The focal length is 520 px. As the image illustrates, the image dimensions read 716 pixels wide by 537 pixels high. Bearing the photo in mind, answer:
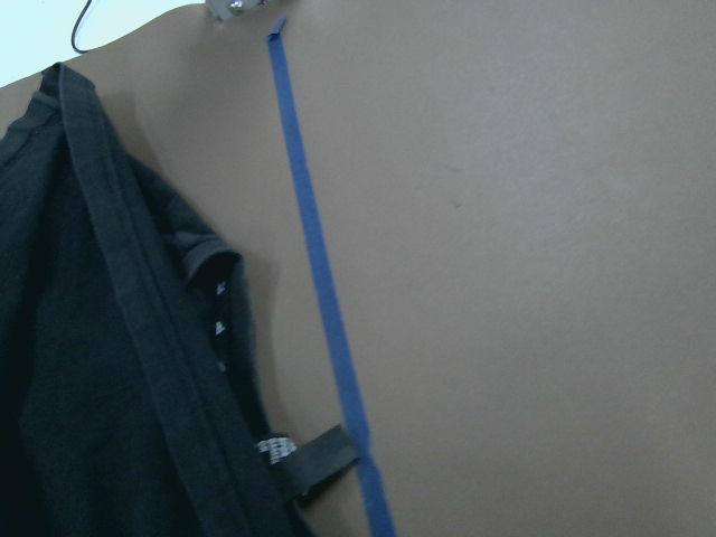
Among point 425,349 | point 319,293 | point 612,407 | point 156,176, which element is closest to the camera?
point 612,407

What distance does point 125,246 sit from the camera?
0.909ft

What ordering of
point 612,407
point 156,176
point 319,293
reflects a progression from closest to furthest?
point 612,407, point 319,293, point 156,176

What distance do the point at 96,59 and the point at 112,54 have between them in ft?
0.043

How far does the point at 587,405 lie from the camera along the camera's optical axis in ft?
0.675

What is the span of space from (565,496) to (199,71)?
0.317 m

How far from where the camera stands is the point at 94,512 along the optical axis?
22.7 cm

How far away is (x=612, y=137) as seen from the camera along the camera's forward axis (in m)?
0.251

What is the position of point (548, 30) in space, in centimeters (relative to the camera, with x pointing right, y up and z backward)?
(10.4, 13.0, -28.5)

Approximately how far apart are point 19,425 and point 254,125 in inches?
7.93

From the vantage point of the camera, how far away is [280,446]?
0.223 m

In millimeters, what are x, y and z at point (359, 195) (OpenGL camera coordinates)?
(0, 38, -273)

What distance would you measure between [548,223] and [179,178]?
0.209 m

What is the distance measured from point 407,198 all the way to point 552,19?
5.25 inches

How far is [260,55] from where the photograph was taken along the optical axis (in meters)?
0.331

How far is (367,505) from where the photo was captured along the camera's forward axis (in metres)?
0.211

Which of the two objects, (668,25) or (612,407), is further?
(668,25)

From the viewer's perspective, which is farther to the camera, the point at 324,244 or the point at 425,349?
the point at 324,244

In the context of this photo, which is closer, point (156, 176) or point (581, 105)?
point (581, 105)

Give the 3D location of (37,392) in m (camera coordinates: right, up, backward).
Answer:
(-0.163, -0.063, -0.261)

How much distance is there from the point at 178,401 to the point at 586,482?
17.2 centimetres

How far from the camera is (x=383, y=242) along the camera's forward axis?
0.848ft

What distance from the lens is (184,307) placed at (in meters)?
0.256
